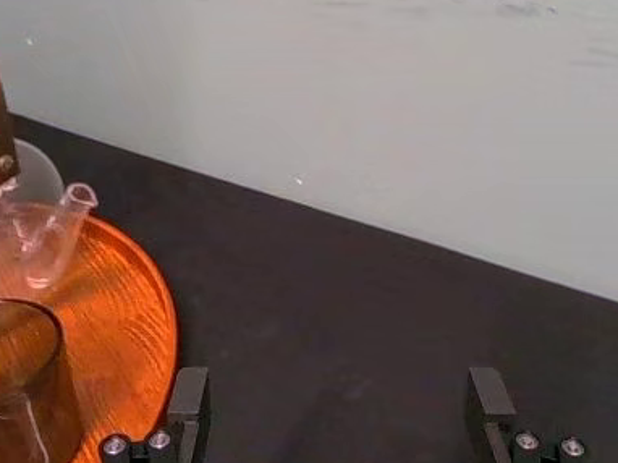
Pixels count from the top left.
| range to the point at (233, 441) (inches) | 12.3 |
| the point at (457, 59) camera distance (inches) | 15.4 |
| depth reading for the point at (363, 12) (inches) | 15.9 |
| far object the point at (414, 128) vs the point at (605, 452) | point at (414, 128) |
